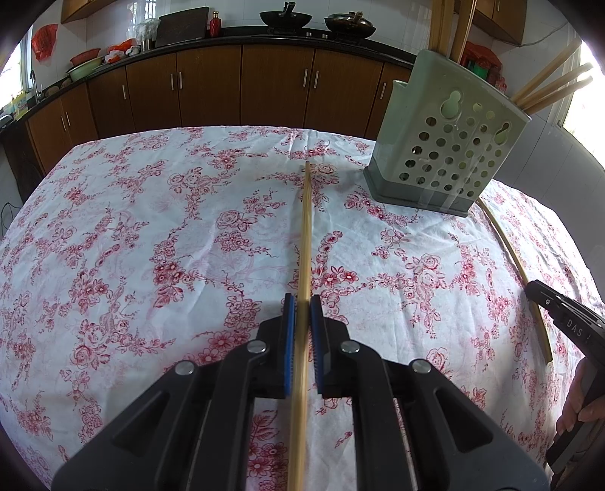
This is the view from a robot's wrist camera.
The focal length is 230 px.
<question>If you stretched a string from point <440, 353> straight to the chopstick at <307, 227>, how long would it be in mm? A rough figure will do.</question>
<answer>126</answer>
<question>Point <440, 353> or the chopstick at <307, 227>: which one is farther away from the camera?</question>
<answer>chopstick at <307, 227></answer>
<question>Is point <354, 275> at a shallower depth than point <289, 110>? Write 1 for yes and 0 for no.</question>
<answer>1</answer>
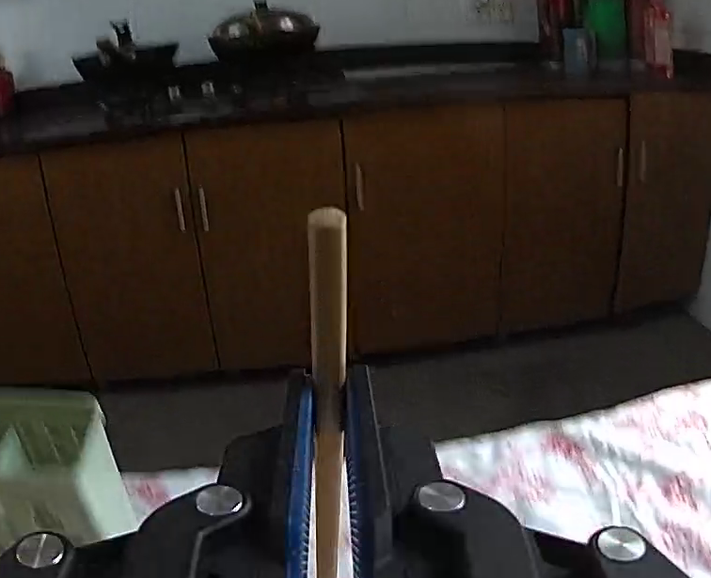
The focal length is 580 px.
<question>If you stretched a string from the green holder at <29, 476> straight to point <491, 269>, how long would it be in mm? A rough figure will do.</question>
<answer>1400</answer>
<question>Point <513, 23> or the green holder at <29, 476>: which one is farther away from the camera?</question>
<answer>point <513, 23></answer>
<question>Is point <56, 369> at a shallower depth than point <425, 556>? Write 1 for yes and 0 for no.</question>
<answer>0</answer>
